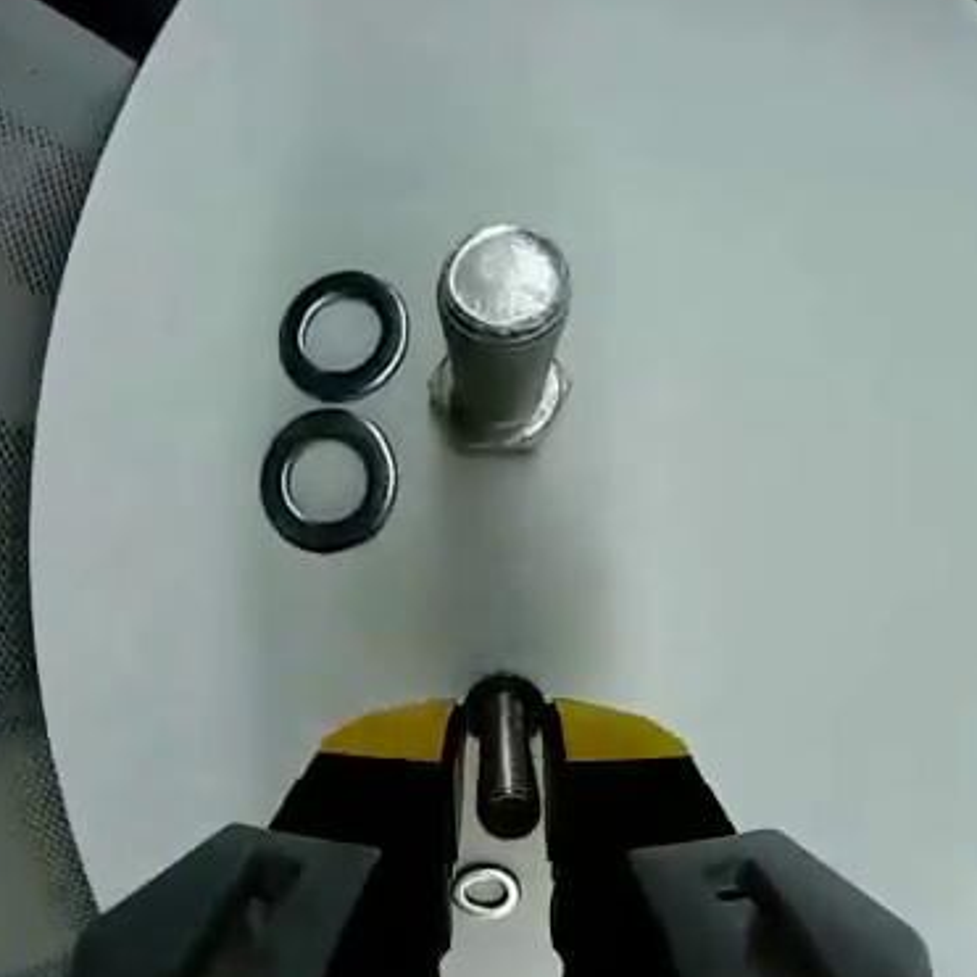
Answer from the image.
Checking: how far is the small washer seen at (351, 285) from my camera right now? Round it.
It's roughly 14 cm from the lens.

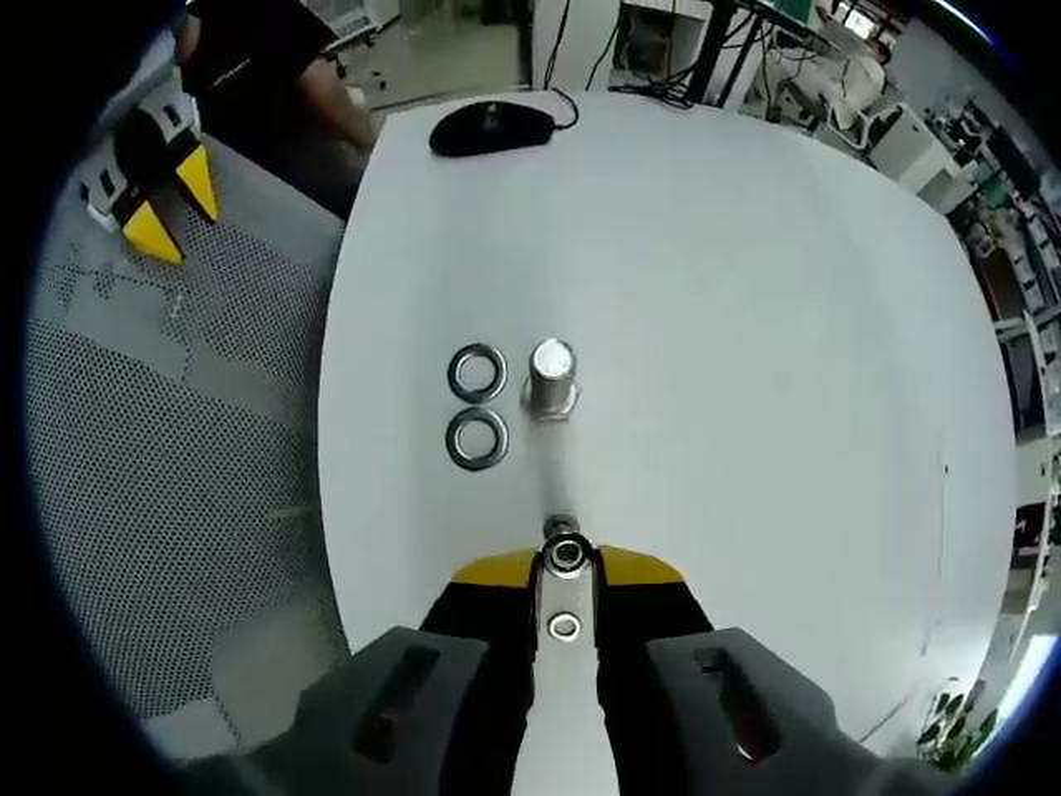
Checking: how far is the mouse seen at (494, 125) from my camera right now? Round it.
It's roughly 23 cm from the lens.

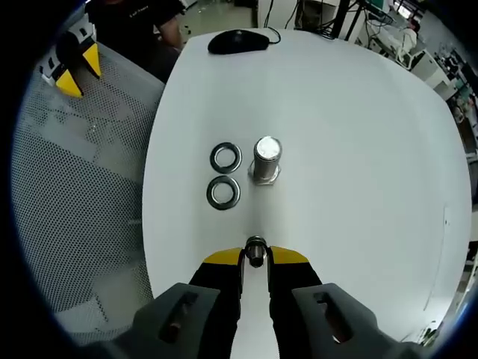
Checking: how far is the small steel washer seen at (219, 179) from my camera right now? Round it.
It's roughly 16 cm from the lens.

